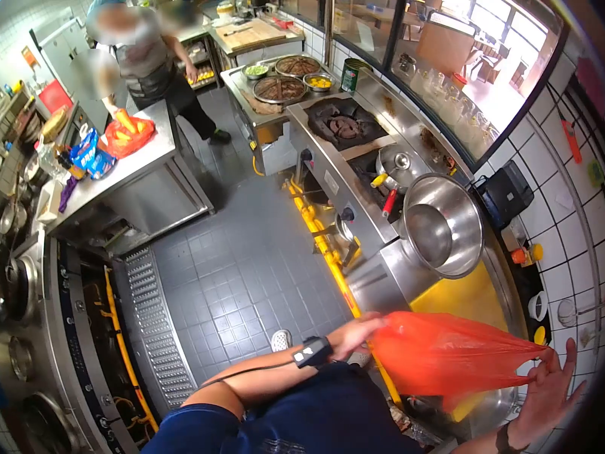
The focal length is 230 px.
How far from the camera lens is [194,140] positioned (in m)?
1.91

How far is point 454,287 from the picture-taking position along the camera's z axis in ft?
2.18

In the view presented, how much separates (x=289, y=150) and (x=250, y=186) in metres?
0.60

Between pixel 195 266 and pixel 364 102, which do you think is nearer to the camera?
pixel 364 102

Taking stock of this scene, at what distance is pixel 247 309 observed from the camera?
1.35m

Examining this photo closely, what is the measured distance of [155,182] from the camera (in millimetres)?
1830

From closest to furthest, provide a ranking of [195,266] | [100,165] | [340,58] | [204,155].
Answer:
[100,165] < [340,58] < [195,266] < [204,155]

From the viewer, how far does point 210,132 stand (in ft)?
5.70

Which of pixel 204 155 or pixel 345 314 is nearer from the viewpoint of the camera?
pixel 345 314

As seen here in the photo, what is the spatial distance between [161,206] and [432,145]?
206.0 centimetres

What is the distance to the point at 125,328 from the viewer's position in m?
1.19

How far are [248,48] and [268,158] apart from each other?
84.1cm

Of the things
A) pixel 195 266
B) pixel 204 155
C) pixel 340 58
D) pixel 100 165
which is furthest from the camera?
pixel 204 155

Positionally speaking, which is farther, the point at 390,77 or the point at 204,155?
the point at 204,155

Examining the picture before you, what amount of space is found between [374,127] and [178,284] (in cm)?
148.3

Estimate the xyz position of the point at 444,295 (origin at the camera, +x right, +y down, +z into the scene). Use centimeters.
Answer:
(49.6, 23.4, 67.0)

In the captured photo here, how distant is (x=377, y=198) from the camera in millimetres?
811

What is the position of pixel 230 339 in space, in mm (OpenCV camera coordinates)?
(-431, 699, 1266)

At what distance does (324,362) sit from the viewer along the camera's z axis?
0.39 metres

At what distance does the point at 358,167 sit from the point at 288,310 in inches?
37.11

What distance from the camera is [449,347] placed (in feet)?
0.97

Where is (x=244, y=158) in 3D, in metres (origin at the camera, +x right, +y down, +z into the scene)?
(-0.458, -0.547, 1.761)

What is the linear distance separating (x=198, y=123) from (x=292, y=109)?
94.1cm
